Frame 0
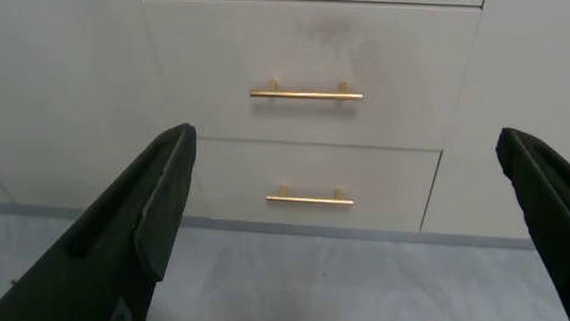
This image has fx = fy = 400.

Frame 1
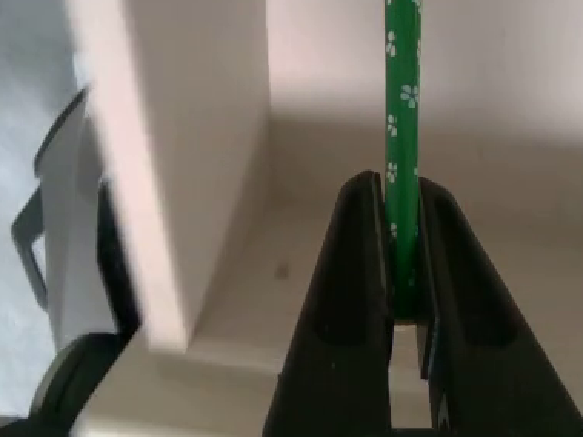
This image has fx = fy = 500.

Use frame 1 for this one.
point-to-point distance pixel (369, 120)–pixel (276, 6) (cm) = 8.1
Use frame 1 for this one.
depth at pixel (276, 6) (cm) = 26.9
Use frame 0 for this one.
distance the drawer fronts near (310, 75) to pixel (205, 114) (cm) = 17.1
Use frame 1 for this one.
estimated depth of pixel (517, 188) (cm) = 28.8
